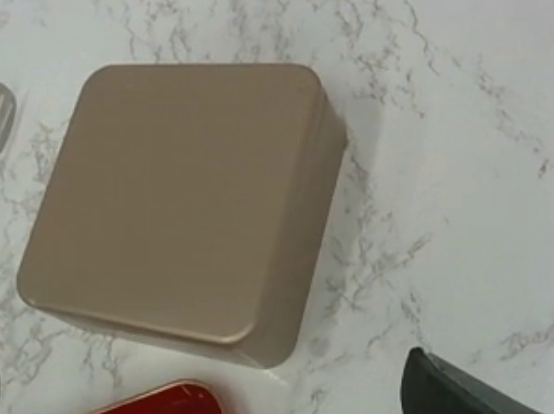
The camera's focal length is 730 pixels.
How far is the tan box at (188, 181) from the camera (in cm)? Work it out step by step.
True size ≈ 18.4 cm
Edges: (150, 338), (217, 65)
Size in the image = √((217 - 150)² + (338 - 65)²) = 281 px
Depth = focal length · true size / size in the image = 730 · 18.4 / 281 = 47.8 cm
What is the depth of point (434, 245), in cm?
44.9
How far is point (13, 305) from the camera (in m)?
0.570
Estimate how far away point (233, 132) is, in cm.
45.2
